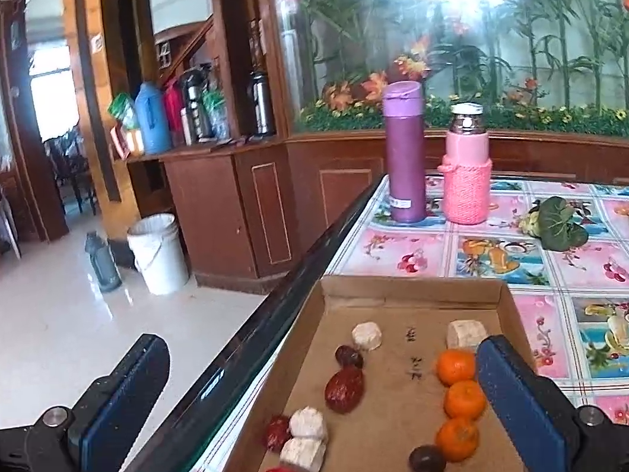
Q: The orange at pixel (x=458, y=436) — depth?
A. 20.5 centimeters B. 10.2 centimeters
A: A. 20.5 centimeters
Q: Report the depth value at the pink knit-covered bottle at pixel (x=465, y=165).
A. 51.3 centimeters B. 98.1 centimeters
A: A. 51.3 centimeters
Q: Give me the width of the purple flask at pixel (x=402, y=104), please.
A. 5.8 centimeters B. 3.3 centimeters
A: A. 5.8 centimeters
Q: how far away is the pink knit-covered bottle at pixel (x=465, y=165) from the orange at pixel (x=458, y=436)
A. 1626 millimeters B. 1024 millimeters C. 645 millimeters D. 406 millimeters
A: D. 406 millimeters
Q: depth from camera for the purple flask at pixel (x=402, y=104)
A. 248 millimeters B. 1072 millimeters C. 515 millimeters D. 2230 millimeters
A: C. 515 millimeters
